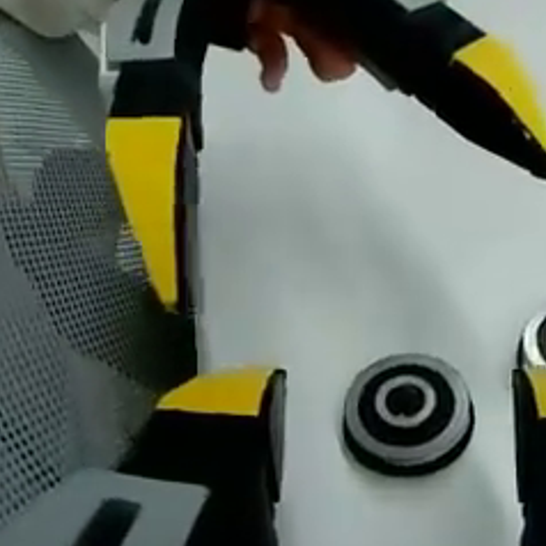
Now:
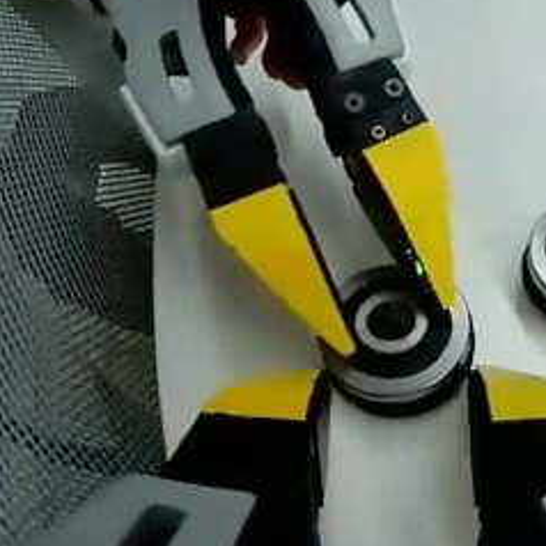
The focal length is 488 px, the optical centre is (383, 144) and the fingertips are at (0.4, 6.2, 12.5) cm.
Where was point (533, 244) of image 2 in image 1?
[526, 337]
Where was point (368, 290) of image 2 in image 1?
[387, 374]
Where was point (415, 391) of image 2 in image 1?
[427, 456]
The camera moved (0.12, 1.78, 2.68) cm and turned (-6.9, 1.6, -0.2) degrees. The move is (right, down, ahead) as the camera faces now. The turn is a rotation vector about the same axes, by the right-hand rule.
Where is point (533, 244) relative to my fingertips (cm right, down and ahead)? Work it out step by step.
Match in image 1: (526, 337)
Lens distortion: too large to triangulate
Estimated depth ≈ 13.6 cm
Right of the camera ≈ 4.4 cm
Down from the camera ≈ 2.9 cm
Offset = (right, down, depth) − fingertips = (4.4, 2.9, 13.6) − (0.4, 6.2, 12.5) = (4.0, -3.3, 1.1) cm
Would the fingertips close on that exact spot? no
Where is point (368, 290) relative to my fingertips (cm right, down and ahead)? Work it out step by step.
Match in image 1: (387, 374)
Lens distortion: too large to triangulate
Estimated depth ≈ 13.1 cm
Right of the camera = (x − centre x) × depth ÷ focal length = (368 − 383) × 13.1 ÷ 488 = -0.4 cm
Down from the camera = (y − centre y) × depth ÷ focal length = (290 − 144) × 13.1 ÷ 488 = 3.9 cm
Offset = (right, down, depth) − fingertips = (-0.4, 3.9, 13.1) − (0.4, 6.2, 12.5) = (-0.8, -2.3, 0.6) cm
Would the fingertips close on that exact spot? no
